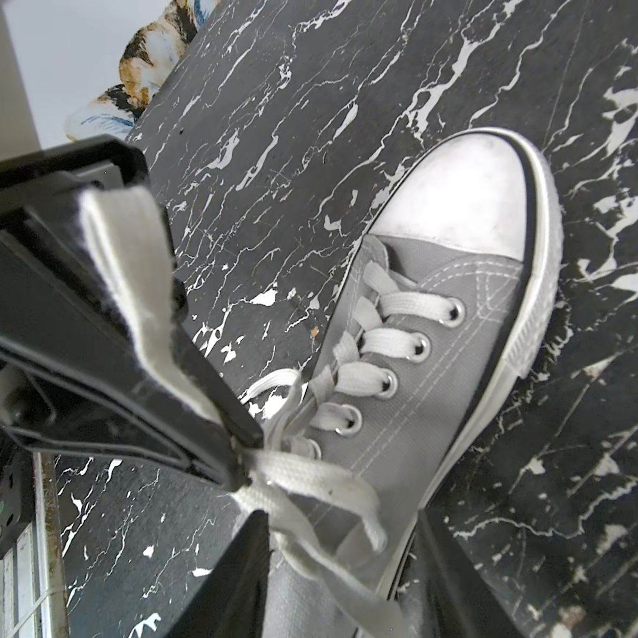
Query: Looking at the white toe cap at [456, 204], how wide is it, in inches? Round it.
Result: 2 inches
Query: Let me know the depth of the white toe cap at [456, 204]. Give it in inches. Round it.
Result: 5 inches
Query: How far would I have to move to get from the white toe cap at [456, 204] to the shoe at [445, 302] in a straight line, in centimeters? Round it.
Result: 4 centimeters
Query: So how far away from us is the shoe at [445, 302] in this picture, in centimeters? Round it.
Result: 12 centimeters
